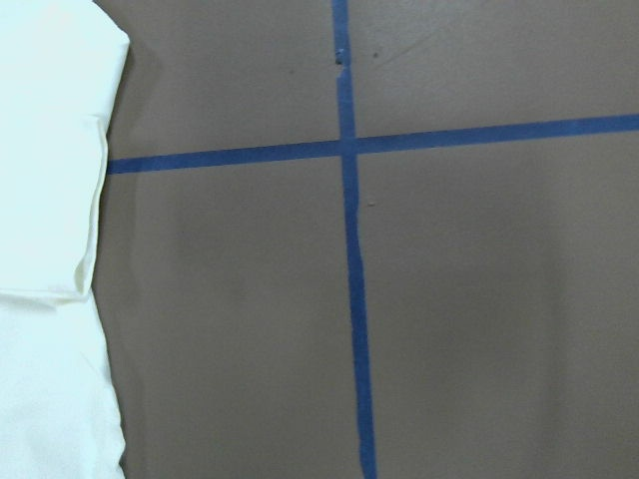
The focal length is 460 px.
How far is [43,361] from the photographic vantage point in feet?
0.99

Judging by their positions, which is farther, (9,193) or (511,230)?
(9,193)

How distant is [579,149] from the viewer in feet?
0.91

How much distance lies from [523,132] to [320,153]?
0.12 metres

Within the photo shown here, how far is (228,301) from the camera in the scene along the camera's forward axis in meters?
0.29

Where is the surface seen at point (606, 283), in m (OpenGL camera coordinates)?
(0.167, -0.027, -0.269)

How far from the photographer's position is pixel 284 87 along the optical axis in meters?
0.30

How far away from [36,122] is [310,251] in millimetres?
209

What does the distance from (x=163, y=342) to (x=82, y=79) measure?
0.613 ft

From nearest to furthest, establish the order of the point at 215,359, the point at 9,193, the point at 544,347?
the point at 544,347
the point at 215,359
the point at 9,193

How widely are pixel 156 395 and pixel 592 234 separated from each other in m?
0.29

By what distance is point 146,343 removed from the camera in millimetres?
299

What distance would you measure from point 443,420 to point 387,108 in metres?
0.19

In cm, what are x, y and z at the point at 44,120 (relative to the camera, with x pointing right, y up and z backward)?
(-18.9, 8.1, -31.5)

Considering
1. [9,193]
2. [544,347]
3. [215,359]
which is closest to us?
[544,347]

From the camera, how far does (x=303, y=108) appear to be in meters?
0.30

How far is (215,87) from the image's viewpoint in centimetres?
30.5

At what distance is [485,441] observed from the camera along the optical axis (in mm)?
272

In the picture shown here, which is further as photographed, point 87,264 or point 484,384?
point 87,264

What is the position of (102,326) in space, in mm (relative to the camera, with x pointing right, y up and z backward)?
(-144, -58, -303)

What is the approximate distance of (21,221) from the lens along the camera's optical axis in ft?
1.02

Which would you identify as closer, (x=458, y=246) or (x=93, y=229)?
(x=458, y=246)

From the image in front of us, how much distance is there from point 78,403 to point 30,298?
0.249ft
